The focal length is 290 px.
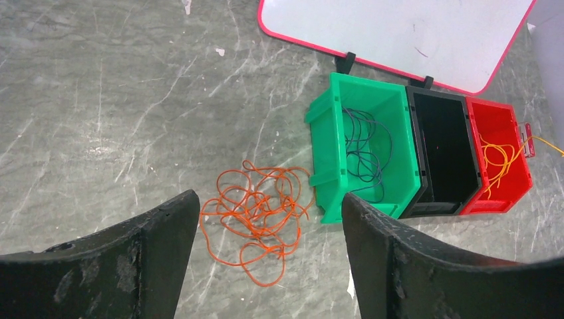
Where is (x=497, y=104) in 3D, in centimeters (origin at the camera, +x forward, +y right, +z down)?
(46.9, 35.8, -9.4)

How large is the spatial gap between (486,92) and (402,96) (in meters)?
0.347

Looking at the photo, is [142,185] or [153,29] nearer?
[142,185]

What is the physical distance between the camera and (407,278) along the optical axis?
0.072 meters

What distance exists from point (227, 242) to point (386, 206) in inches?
8.26

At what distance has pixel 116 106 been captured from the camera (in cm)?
32.5

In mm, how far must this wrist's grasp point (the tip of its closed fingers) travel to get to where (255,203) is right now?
215

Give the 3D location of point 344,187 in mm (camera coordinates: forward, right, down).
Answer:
(320, 70, 29)

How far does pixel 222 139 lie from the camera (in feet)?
1.190

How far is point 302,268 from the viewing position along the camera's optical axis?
1.196 feet

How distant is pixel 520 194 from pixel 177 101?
544 millimetres

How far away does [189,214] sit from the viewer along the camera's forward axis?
0.132m

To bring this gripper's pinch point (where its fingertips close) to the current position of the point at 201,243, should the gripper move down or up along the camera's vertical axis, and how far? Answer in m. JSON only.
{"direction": "down", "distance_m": 0.076}

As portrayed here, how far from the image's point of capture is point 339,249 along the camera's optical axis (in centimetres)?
38.9

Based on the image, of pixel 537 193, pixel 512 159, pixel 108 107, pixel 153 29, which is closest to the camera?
pixel 108 107

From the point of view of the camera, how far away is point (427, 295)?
6.3 cm

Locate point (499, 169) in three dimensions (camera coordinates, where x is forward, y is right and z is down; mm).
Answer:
(487, 374, 13)

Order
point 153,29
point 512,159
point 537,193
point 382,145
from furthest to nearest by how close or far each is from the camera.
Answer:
point 537,193, point 512,159, point 382,145, point 153,29

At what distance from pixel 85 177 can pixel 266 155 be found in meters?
0.205

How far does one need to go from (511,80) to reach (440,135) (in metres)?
0.355

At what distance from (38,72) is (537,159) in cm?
87.4

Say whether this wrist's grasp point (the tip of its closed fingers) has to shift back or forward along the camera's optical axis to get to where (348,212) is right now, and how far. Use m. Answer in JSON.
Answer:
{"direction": "back", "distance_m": 0.018}

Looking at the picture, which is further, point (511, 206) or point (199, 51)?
point (511, 206)

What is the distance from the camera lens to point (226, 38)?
397mm

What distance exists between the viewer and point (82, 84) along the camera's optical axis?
1.041 ft

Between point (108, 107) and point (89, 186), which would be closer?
point (89, 186)

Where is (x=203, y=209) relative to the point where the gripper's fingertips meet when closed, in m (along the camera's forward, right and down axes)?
(0.185, -0.085, 0.039)
